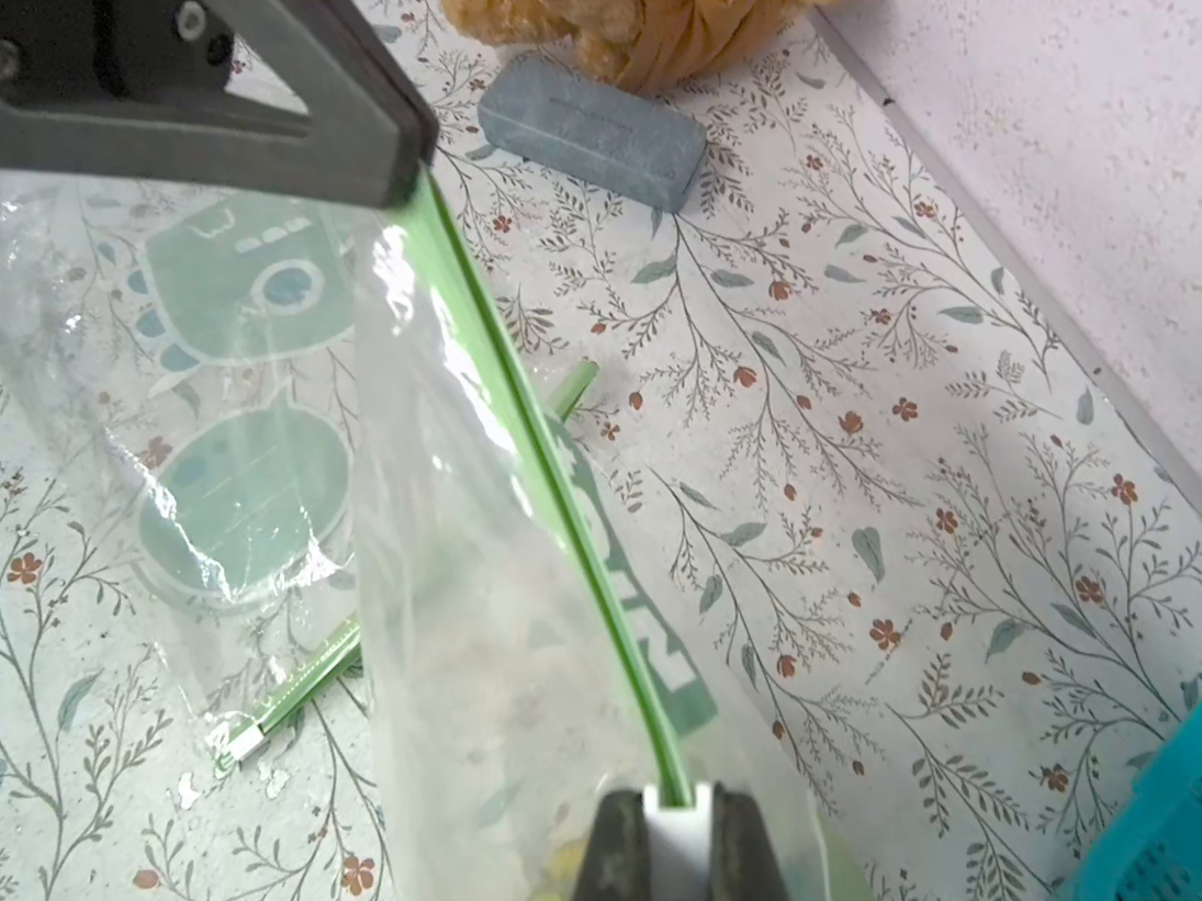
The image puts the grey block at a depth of 53.7 cm.
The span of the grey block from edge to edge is 6.9 cm.
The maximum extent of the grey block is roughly 16.4 cm.
